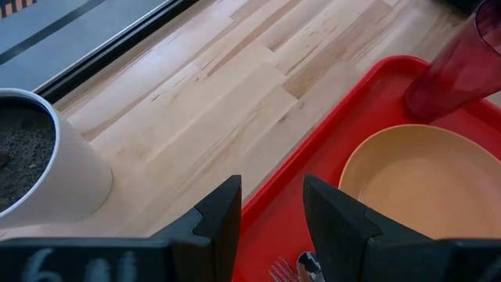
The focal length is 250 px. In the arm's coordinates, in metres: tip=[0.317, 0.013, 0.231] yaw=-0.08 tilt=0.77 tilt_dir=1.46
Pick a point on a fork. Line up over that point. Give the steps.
Fork: at (279, 266)
Going straight down, the gripper lands at: (254, 233)
Gap right in the image ≈ 0.030 m
Gap up in the image ≈ -0.040 m
Image right, in the arm's axes = (cos(yaw), sin(yaw)) = (cos(-0.08), sin(-0.08)) = (0.997, -0.080)
Image up, in the arm's axes = (-sin(yaw), cos(yaw)) = (0.080, 0.997)
Move = gap right × image right + gap up × image up = 0.030 × (0.997, -0.080) + (-0.040) × (0.080, 0.997) = (0.027, -0.042) m
Goal = tip + move = (0.317, 0.013) + (0.027, -0.042) = (0.344, -0.029) m
Distance to move = √(0.027² + (-0.042)²) = 0.050 m
Lined up already (within 0.02 m)? 0.050 ≥ 0.02, so no
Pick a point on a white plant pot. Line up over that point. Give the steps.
White plant pot: at (66, 195)
Going straight down, the gripper lands at: (254, 233)
Gap right in the image ≈ -0.194 m
Gap up in the image ≈ 0.028 m
Image right, in the arm's axes = (cos(yaw), sin(yaw)) = (cos(-0.08), sin(-0.08)) = (0.997, -0.080)
Image up, in the arm's axes = (-sin(yaw), cos(yaw)) = (0.080, 0.997)
Move = gap right × image right + gap up × image up = -0.194 × (0.997, -0.080) + 0.028 × (0.080, 0.997) = (-0.191, 0.043) m
Goal = tip + move = (0.317, 0.013) + (-0.191, 0.043) = (0.126, 0.056) m
Distance to move = √((-0.191)² + 0.043²) = 0.196 m
Lined up already (within 0.02 m)? 0.196 ≥ 0.02, so no
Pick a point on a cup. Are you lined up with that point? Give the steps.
Cup: at (459, 79)
Going straight down, the gripper lands at: (254, 233)
Gap right in the image ≈ 0.242 m
Gap up in the image ≈ 0.165 m
Image right, in the arm's axes = (cos(yaw), sin(yaw)) = (cos(-0.08), sin(-0.08)) = (0.997, -0.080)
Image up, in the arm's axes = (-sin(yaw), cos(yaw)) = (0.080, 0.997)
Move = gap right × image right + gap up × image up = 0.242 × (0.997, -0.080) + 0.165 × (0.080, 0.997) = (0.254, 0.145) m
Goal = tip + move = (0.317, 0.013) + (0.254, 0.145) = (0.571, 0.158) m
Distance to move = √(0.254² + 0.145²) = 0.292 m
Lined up (within 0.02 m)? 0.292 ≥ 0.02, so no
